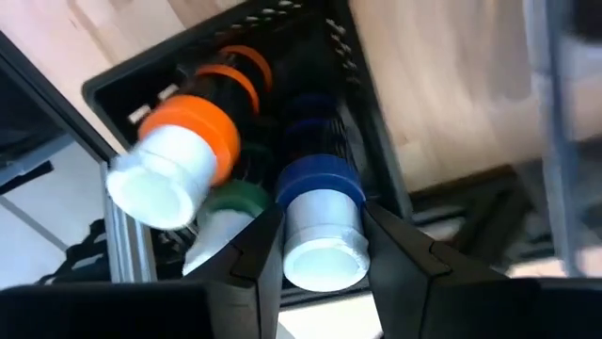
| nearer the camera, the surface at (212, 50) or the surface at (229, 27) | The surface at (229, 27). |
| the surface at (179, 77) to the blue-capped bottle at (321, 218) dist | 0.121 metres. |
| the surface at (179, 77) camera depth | 0.166 metres. |
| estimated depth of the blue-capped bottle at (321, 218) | 0.093 metres. |
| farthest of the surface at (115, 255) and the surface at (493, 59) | The surface at (115, 255). |
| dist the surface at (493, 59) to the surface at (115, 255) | 0.252 metres. |
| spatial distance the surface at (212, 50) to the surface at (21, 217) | 1.769 metres. |
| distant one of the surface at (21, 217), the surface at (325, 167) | The surface at (21, 217). |
